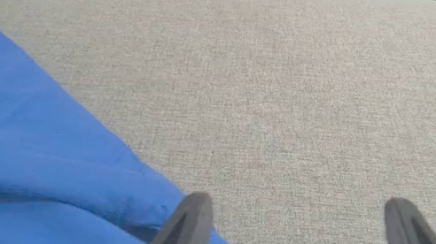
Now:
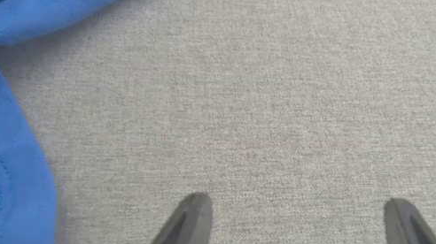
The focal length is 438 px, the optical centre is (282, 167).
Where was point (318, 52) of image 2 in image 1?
[422, 173]
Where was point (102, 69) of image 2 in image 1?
[227, 182]
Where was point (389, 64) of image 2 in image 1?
out of view
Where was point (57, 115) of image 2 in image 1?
hidden
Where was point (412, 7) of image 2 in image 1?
out of view
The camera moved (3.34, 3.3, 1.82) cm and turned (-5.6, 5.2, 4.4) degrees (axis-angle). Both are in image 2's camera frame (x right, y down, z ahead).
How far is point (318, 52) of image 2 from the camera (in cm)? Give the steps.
Same point in image 1: (422, 173)
Lens distortion: small
With the camera's turn undone = (422, 173) rotated by (5.6, -5.2, -4.4) degrees = (378, 121)
Parallax in y = 121 - 52 = 69 px
Pixels from centre = 121 - 167 = -46 px
Depth = (focal length * move down - pixels from centre * move ahead) / parallax = (438 * 3.3 - (-46) * 1.82) / 69 = (1445.4 - (-83.72)) / 69 = 1529.12 / 69 = 22.2 cm
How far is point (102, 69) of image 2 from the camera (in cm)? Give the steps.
Same point in image 1: (227, 182)
Lens distortion: small
With the camera's turn undone = (227, 182) rotated by (5.6, -5.2, -4.4) degrees = (186, 145)
Parallax in x = 186 - 102 = 84 px
Pixels from centre = 186 - 282 = -96 px
Depth = (focal length * move right - pixels from centre * move ahead) / parallax = (438 * 3.34 - (-96) * 1.82) / 84 = (1462.92 - (-174.72)) / 84 = 1637.64 / 84 = 19.5 cm
